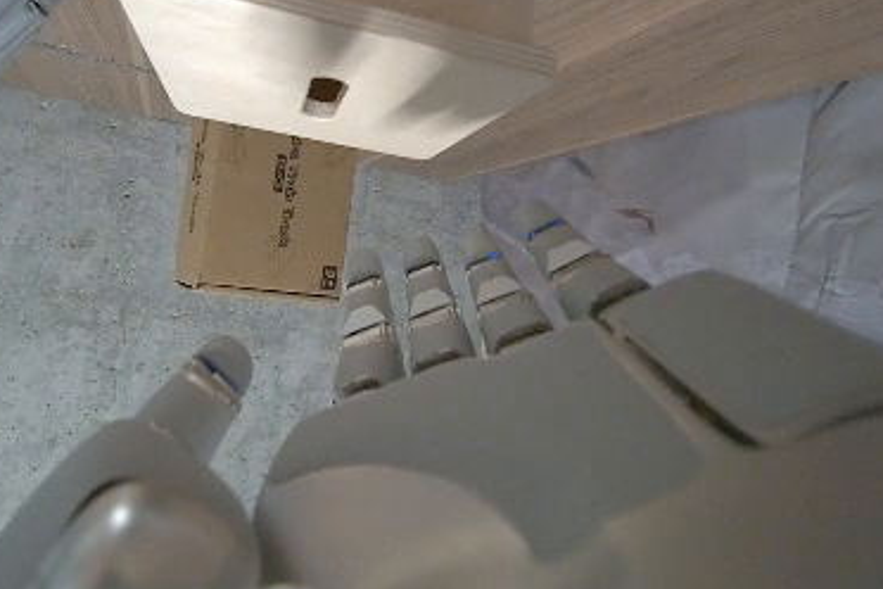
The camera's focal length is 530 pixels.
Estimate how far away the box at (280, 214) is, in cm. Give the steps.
Actual size ≈ 15.2 cm
Opposite edges: (183, 202), (347, 223)
Apparent size = √((347 - 183)² + (223 - 202)²) = 165 px
Depth = focal length · actual size / apparent size = 530 · 15.2 / 165 = 48.8 cm
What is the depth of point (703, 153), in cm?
49.8
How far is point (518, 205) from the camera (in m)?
0.77
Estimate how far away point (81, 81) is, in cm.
66.7
